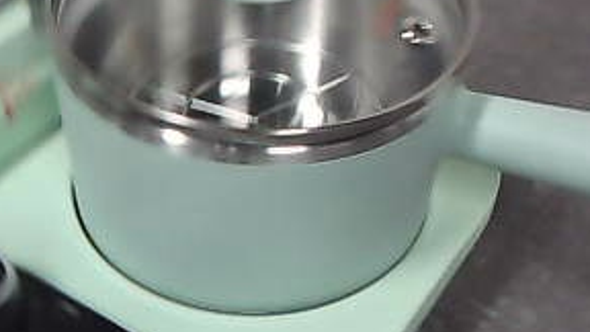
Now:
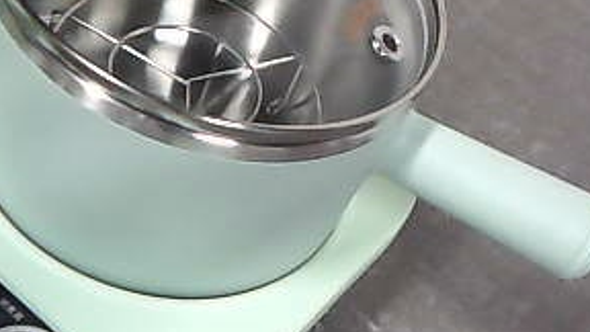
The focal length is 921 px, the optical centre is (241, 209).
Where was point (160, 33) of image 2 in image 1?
[226, 83]
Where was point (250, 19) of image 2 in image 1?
[301, 51]
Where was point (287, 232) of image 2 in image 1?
[373, 227]
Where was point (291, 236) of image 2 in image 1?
[378, 231]
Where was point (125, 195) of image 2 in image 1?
[215, 222]
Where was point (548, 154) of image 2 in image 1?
out of view
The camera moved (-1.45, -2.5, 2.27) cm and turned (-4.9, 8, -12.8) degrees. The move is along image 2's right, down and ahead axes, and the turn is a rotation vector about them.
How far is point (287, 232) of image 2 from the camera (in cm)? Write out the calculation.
Same point in image 1: (373, 227)
Lens distortion: small
With the camera's turn undone = (373, 227) rotated by (4.9, -8, 12.8) degrees = (246, 163)
Parallax in y = 163 - 232 = -69 px
Pixels from centre = 163 - 209 = -46 px
Depth = (focal length × move down - pixels from centre × move ahead) / parallax = (921 × (-2.5) - (-46) × 2.27) / (-69) = (-2302.5 - (-104.42)) / (-69) = -2198.08 / (-69) = 31.9 cm
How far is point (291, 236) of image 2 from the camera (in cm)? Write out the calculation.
Same point in image 1: (378, 231)
Lens distortion: small
With the camera's turn undone = (378, 231) rotated by (4.9, -8, 12.8) degrees = (250, 168)
Parallax in y = 168 - 236 = -68 px
Pixels from centre = 168 - 209 = -41 px
Depth = (focal length × move down - pixels from centre × move ahead) / parallax = (921 × (-2.5) - (-41) × 2.27) / (-68) = (-2302.5 - (-93.07)) / (-68) = -2209.43 / (-68) = 32.5 cm
